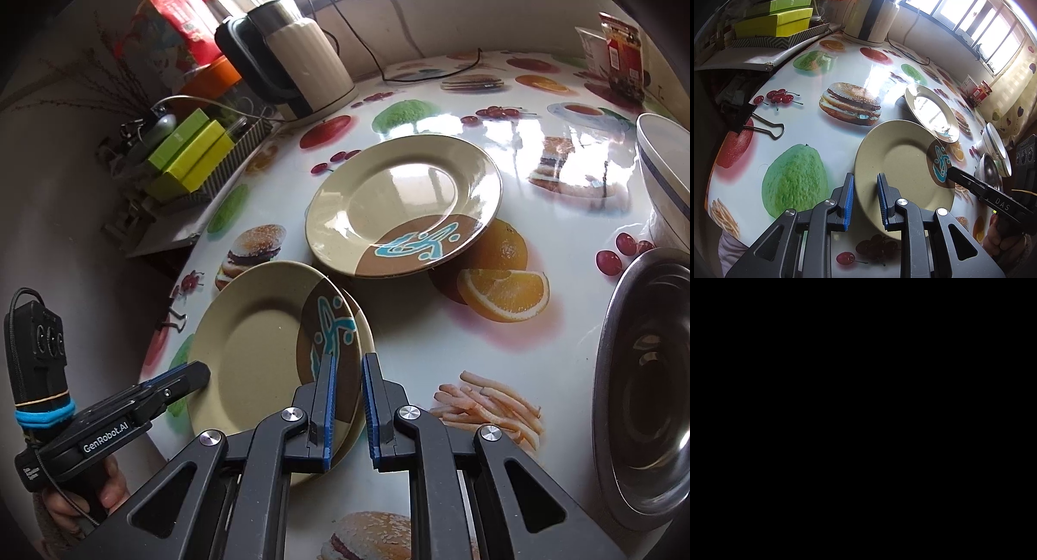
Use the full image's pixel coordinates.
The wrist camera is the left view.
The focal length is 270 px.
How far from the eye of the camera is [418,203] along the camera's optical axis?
6.87 inches

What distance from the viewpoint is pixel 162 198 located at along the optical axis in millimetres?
524

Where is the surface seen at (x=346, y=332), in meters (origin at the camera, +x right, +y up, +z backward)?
(0.000, -0.020, -0.130)

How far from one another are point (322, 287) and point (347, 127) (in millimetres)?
270

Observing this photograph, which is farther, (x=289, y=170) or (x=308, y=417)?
(x=289, y=170)

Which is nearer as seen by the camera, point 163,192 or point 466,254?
point 466,254

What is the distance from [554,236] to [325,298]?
14.8 cm

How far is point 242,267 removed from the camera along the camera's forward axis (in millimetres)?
254

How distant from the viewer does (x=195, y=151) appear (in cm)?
39.2

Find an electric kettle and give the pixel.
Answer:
[298, 65]

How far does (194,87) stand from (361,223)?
0.562m

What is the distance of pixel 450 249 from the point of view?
134 millimetres

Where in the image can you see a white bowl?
(665,160)

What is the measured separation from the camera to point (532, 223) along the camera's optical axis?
5.32 inches

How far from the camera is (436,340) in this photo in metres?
0.135

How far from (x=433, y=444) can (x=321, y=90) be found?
454 millimetres

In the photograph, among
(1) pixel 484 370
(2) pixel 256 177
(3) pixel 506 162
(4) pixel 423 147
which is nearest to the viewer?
(1) pixel 484 370

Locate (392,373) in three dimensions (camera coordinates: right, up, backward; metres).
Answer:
(0.026, -0.044, -0.139)

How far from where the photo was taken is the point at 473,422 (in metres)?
0.106

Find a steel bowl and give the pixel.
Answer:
(647,384)
